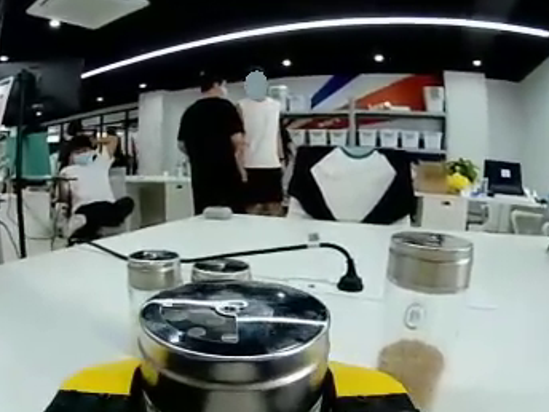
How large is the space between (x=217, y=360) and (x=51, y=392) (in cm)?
20.8

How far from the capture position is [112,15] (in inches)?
105.41

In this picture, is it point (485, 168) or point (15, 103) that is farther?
point (485, 168)

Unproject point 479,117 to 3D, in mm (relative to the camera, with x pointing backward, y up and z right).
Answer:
(-4032, 1249, 2945)

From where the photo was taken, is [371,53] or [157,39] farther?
[371,53]

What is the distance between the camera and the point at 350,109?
4.767 m

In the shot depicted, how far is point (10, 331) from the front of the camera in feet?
0.788

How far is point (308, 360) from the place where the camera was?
0.075 m

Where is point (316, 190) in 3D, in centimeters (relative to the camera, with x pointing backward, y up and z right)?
(-122.4, 5.5, 15.5)

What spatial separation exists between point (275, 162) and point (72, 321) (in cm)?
282.3

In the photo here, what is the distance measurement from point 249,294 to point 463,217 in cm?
265.9

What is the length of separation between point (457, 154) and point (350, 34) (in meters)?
2.216

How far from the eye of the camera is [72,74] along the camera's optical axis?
1.649 metres

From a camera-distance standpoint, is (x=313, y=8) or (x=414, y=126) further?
(x=414, y=126)

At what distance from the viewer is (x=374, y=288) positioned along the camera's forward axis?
1.463ft

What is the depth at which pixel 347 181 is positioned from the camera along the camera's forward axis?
1.212 metres

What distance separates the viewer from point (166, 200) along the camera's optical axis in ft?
11.091

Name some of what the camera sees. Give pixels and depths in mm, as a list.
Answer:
- taller jar (426,318): 168 mm
